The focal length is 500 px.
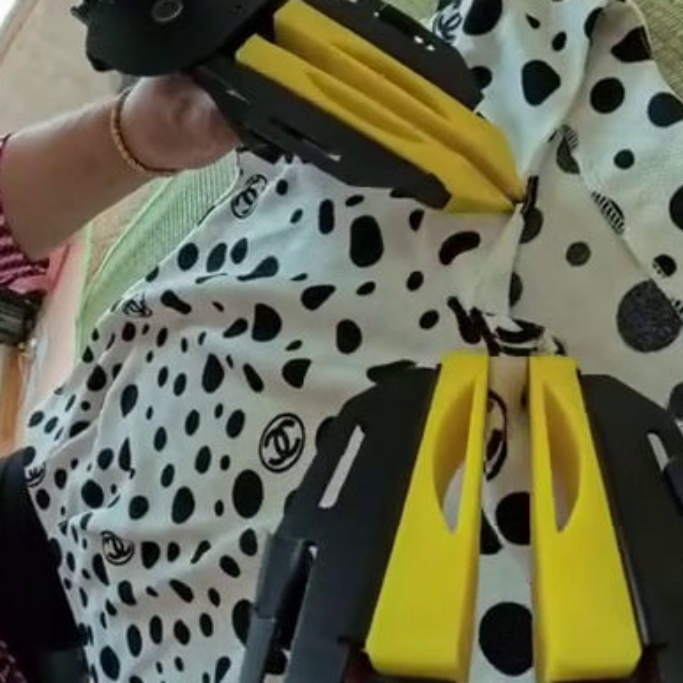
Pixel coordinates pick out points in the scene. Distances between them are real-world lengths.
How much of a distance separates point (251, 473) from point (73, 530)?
26.3 cm

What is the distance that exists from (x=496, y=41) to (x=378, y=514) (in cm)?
26.1

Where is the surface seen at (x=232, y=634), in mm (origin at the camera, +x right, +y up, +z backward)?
(-80, -181, -290)

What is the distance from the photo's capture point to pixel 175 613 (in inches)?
13.18

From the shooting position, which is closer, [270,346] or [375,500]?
[375,500]

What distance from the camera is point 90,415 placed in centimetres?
48.8

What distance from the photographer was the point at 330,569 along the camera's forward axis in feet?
0.237

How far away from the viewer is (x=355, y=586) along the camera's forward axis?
69 mm

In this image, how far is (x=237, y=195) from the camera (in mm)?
398

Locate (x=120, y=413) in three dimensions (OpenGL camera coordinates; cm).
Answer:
(-20.7, -6.2, -45.2)

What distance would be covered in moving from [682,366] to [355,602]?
148 mm

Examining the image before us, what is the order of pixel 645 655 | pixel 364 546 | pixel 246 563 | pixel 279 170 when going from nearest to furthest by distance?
pixel 645 655
pixel 364 546
pixel 246 563
pixel 279 170

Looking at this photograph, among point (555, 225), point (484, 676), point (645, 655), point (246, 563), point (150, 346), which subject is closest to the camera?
point (645, 655)

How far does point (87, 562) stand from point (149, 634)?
0.102 metres

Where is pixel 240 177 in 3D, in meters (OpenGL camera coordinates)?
(-0.085, 0.129, -0.397)

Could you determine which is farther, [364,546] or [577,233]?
[577,233]

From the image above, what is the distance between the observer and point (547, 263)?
199 mm

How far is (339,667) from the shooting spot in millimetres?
58

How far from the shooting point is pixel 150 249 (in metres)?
0.512

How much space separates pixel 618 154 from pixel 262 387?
0.240m

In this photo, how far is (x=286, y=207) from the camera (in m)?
0.346

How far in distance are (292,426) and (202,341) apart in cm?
13.0
